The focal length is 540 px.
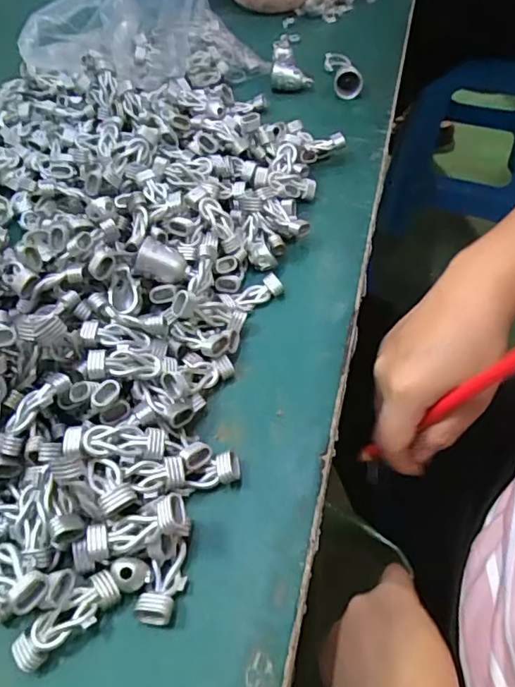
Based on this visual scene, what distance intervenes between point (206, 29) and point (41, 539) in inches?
18.41

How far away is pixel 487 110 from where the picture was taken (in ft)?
4.44

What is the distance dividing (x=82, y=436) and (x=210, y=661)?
112 mm

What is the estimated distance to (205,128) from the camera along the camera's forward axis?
15.73 inches

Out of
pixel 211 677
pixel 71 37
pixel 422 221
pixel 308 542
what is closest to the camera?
pixel 211 677

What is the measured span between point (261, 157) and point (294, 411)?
0.21m

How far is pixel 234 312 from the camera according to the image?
326 mm

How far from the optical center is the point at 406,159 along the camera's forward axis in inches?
46.45

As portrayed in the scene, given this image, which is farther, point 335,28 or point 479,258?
point 335,28

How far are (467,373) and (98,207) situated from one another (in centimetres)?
24.5

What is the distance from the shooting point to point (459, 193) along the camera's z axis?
4.071 ft

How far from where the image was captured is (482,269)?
1.053 feet

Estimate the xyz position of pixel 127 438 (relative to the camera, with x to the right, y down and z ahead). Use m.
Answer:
(-0.062, 0.045, 0.263)

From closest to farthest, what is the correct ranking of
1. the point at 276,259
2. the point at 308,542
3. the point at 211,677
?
the point at 211,677
the point at 308,542
the point at 276,259

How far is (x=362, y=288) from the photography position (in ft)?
1.15

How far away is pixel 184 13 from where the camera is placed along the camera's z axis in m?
0.50

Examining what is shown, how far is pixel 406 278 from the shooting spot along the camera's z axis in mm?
1251

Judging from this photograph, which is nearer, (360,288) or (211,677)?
(211,677)

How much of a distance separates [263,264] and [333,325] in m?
0.06

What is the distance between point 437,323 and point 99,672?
0.804 feet

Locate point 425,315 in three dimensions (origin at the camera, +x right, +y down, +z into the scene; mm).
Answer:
(104, -17, 332)

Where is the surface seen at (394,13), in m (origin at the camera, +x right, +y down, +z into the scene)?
(0.151, -0.363, 0.576)
